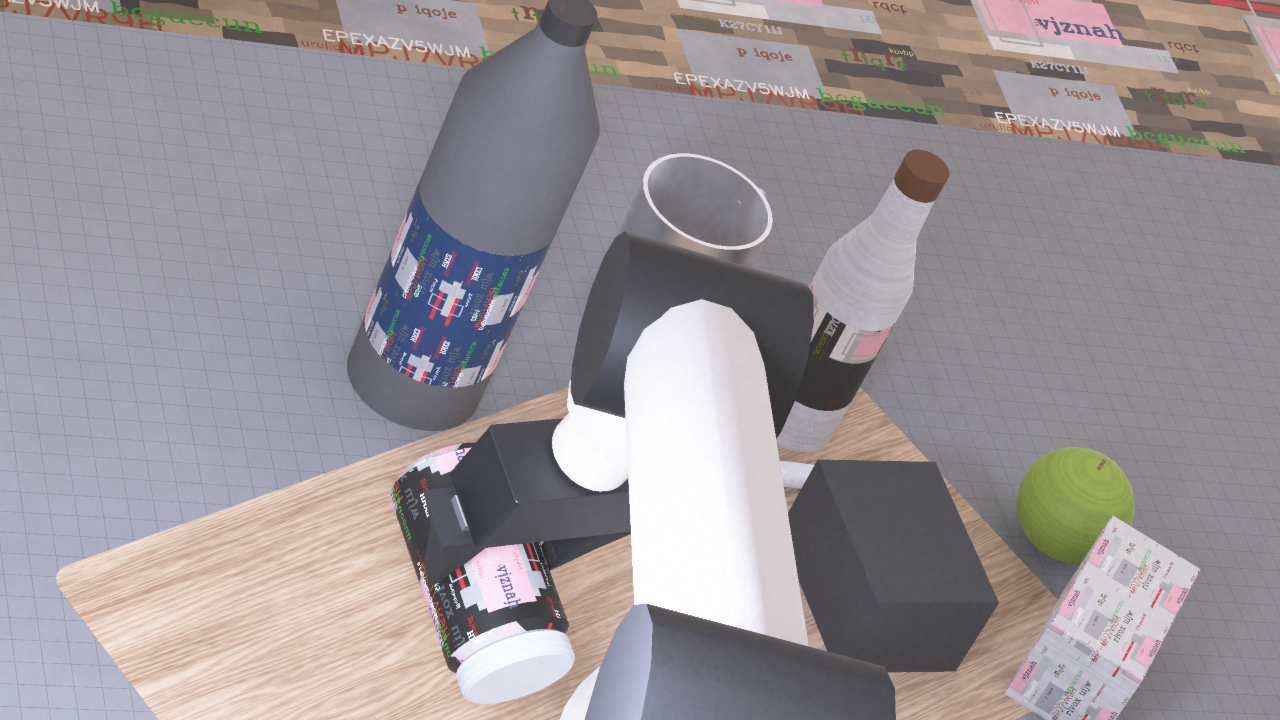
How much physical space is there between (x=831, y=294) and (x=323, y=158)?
1.206ft

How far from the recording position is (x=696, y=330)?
1536mm

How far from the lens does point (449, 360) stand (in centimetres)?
202.4

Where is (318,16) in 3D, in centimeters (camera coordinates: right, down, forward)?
(-32.2, -34.5, 331.7)

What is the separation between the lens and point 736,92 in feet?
11.388

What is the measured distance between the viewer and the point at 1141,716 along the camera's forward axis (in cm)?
210.8

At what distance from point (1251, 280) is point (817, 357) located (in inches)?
20.05

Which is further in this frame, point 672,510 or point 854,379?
point 854,379

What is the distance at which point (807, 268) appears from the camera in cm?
231.3

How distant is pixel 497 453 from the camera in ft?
5.482

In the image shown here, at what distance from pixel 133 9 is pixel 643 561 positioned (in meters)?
1.992

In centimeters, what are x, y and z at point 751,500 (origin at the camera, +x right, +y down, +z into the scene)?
(4.6, 5.8, 136.2)

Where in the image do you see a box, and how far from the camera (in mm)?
[889, 565], 2021 mm

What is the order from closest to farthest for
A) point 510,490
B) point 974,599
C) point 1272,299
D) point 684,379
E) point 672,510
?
point 672,510, point 684,379, point 510,490, point 974,599, point 1272,299

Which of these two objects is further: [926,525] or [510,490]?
[926,525]

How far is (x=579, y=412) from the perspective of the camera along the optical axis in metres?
1.640

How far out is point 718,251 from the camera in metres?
2.117

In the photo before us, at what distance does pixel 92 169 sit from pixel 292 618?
14.83 inches
